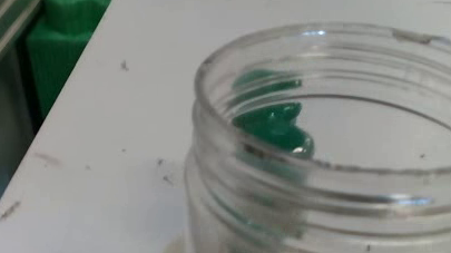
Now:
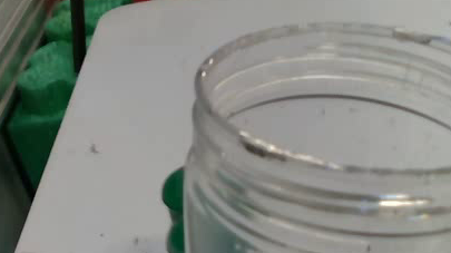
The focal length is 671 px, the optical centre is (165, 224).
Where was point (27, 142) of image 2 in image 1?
[43, 59]
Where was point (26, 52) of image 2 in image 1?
out of view
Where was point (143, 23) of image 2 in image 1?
out of view
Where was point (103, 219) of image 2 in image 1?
[126, 135]
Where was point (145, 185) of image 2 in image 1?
[174, 110]
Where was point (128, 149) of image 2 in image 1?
[161, 73]
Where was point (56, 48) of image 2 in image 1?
out of view
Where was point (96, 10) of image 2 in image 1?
out of view
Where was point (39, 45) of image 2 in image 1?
out of view
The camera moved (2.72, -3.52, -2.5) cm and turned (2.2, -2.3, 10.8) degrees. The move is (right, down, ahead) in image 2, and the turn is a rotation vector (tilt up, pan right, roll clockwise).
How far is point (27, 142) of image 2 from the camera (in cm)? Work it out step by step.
Same point in image 1: (43, 59)
Lens distortion: small
With the camera's turn undone = (43, 59) rotated by (-2.2, 2.3, -10.8) degrees = (46, 110)
Shift in y = 110 - 142 = -32 px
Pixels from centre = 110 - 224 = -114 px
Depth = (focal length * move down - pixels from centre * move ahead) / shift = (671 * (-3.52) - (-114) * (-2.5)) / (-32) = (-2361.92 - 285) / (-32) = -2646.92 / (-32) = 82.7 cm
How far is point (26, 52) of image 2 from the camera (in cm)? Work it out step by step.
Same point in image 1: out of view, so can't triangulate
Depth by eye: about 86.4 cm
